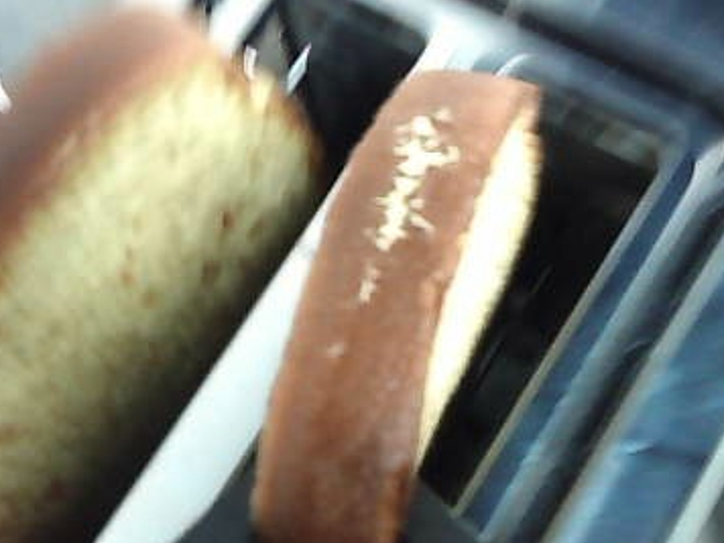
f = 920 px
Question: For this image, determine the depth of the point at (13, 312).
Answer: 14.5 centimetres

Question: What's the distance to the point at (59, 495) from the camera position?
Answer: 17.9 centimetres

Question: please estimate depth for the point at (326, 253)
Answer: 9.7 centimetres

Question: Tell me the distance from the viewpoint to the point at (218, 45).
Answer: 16.2 centimetres

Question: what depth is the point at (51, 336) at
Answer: 15.6 centimetres

